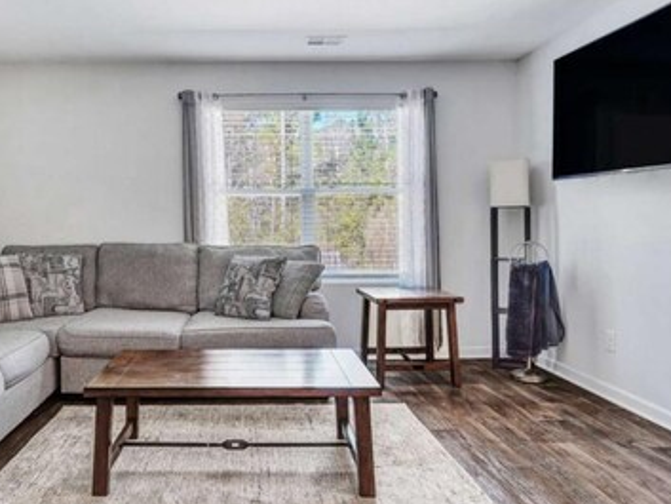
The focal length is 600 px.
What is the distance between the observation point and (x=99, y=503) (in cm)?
225

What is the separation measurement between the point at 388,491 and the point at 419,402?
127 centimetres

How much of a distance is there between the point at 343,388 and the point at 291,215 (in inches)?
98.5

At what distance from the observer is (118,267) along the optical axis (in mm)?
4088

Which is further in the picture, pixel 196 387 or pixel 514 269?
pixel 514 269

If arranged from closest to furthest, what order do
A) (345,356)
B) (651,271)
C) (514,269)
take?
(345,356) < (651,271) < (514,269)

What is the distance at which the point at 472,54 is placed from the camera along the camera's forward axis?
462 cm

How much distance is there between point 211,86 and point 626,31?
2.71 m

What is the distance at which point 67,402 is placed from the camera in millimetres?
3430

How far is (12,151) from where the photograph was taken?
168 inches

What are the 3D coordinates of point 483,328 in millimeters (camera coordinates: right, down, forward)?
(1117, 579, 4933)

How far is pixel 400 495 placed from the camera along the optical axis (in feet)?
8.14

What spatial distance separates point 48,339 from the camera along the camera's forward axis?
3315 millimetres

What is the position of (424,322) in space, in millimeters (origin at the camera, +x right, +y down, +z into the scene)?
(622, 504, 4556)

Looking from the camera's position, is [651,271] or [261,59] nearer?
[651,271]

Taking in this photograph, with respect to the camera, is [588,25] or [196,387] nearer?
[196,387]

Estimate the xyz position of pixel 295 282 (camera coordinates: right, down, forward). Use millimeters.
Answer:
(-270, 190, 3844)

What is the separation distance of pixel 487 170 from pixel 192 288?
246 centimetres

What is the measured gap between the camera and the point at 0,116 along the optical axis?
4.24 metres

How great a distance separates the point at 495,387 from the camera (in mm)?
4152

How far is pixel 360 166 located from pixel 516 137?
4.07ft

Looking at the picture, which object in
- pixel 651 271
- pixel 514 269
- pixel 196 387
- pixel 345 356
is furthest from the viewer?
pixel 514 269

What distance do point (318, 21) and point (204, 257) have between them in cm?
177
